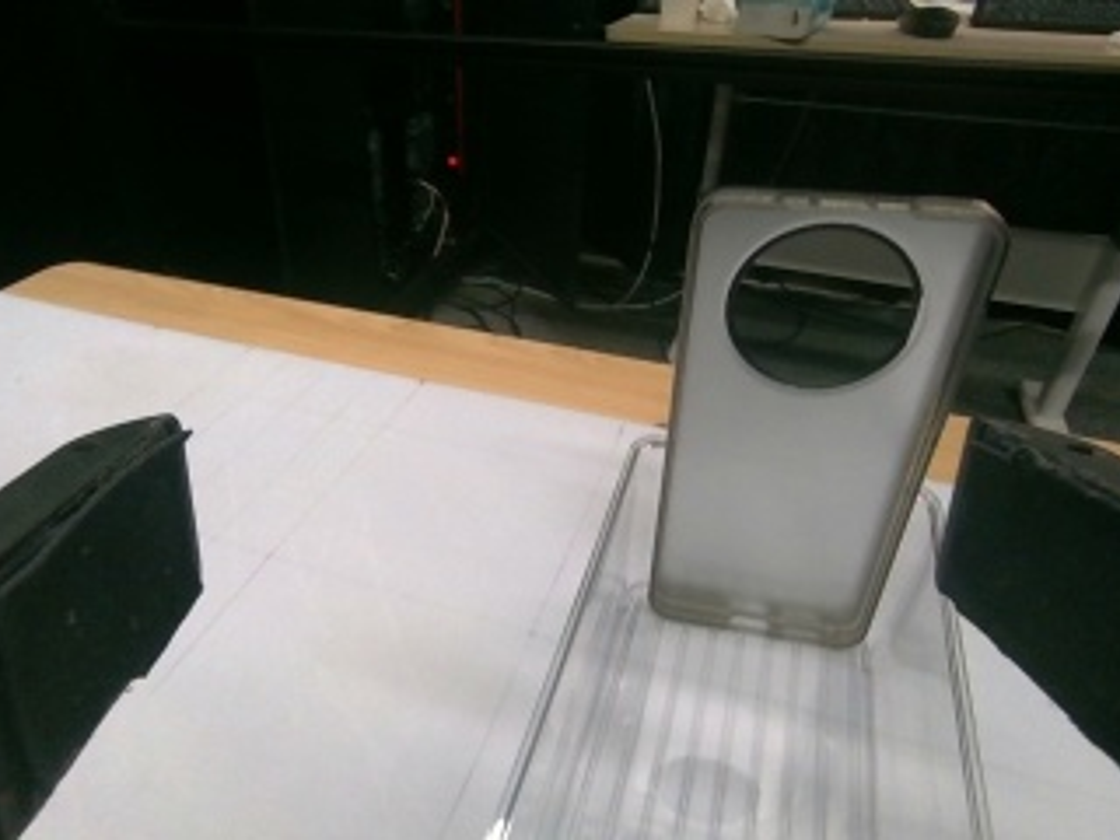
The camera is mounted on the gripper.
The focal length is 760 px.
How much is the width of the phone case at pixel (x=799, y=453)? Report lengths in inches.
Around 3.1 inches across.
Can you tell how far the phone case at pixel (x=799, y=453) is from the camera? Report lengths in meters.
Estimated at 0.247 meters.
